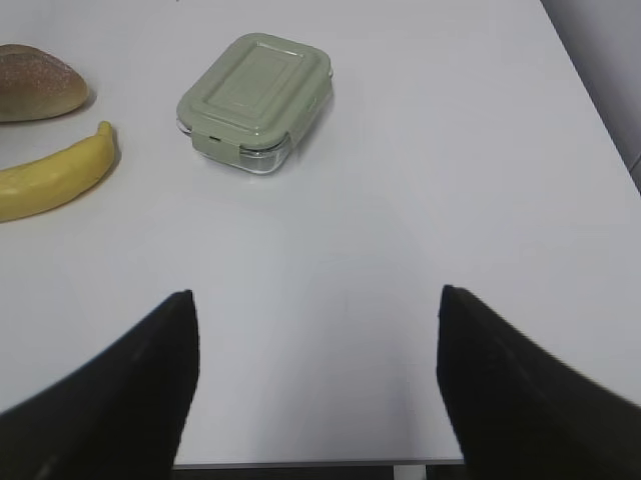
### State how much farther from the camera the spot at (195, 67) is than the banana at (49, 175). Give it in cm. A rough figure will do. Just the number.
13

### Let me check the distance from the banana at (49, 175) to the bread at (36, 83). Give it in cm. A rough figure will do. Just the number.
11

### whether the spot at (442, 50) is farther from the viewer than the spot at (315, 358)
yes

### Which is closer to the camera if you compare the bread at (36, 83) and the spot at (567, 351)?
spot at (567, 351)

### Estimate depth: the spot at (119, 210). Give it in cm. A rough figure will do. Just the number.
42

### Please report the distance between the lens and the spot at (307, 101). Give it in cm. A rough figure will do. Just the number.
42

### what is distance between the spot at (51, 77) and the spot at (567, 351)
Give it in cm. A rough figure will do. Just the number.
49

